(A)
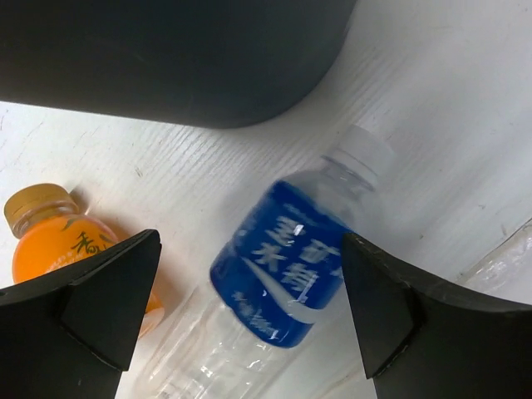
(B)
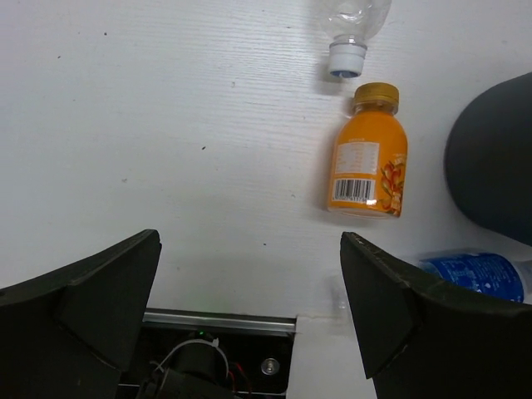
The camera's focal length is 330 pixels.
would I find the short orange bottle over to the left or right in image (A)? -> left
